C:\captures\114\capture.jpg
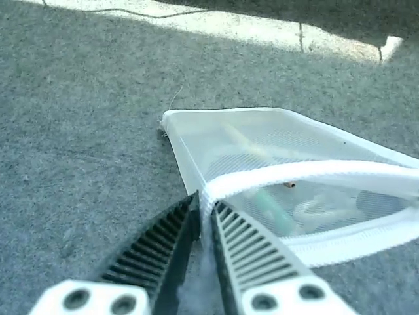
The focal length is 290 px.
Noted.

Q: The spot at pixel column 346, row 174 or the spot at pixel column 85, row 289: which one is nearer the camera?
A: The spot at pixel column 85, row 289.
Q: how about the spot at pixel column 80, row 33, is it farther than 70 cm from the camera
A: No.
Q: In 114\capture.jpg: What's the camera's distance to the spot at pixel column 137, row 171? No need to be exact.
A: 31 cm.
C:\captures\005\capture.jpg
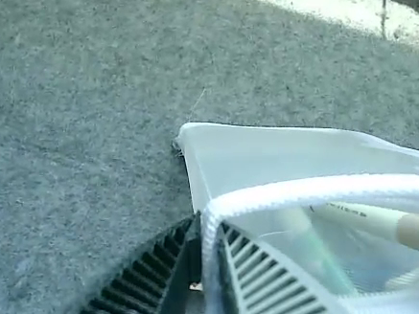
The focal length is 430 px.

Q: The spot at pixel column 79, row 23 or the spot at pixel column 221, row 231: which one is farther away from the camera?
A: The spot at pixel column 79, row 23.
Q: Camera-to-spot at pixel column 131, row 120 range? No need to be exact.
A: 33 cm.
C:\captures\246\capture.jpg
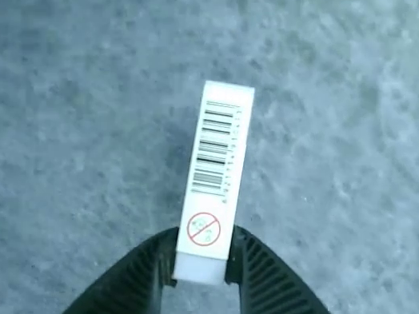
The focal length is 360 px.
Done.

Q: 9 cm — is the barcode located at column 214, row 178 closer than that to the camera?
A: No.
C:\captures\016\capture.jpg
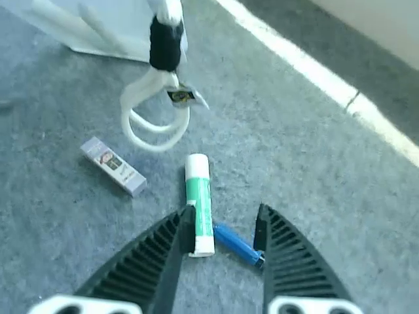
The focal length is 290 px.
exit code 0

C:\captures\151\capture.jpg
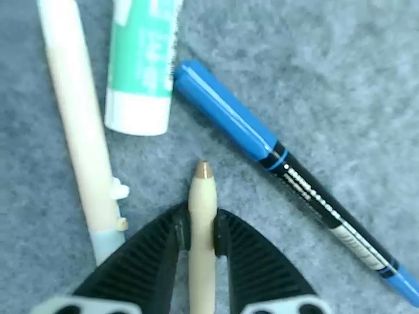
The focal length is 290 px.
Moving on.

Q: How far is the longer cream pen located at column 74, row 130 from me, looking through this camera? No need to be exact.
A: 10 cm.
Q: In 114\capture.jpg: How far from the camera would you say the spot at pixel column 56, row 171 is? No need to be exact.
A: 31 cm.
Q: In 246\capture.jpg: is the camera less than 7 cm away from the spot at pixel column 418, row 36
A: No.
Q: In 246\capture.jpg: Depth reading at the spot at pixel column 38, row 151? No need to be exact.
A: 15 cm.
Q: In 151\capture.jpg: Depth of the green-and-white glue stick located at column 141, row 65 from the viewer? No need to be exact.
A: 8 cm.
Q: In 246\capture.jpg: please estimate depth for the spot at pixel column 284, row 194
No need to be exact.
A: 15 cm.
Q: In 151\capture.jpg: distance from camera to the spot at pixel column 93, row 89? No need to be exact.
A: 10 cm.
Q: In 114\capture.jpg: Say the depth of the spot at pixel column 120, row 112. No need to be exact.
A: 33 cm.
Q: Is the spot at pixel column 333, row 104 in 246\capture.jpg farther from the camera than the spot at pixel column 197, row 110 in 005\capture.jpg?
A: No.
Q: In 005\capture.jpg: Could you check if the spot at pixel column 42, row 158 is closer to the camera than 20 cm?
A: No.
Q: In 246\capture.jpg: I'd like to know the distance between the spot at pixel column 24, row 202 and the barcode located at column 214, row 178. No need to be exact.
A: 9 cm.
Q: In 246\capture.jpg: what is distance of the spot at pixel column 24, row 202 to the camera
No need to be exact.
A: 15 cm.
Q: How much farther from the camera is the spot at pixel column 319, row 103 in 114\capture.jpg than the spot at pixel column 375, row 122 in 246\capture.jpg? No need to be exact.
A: 20 cm.
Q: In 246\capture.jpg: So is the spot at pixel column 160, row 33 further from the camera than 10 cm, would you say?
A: Yes.
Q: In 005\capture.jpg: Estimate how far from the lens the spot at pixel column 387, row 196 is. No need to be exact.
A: 13 cm.
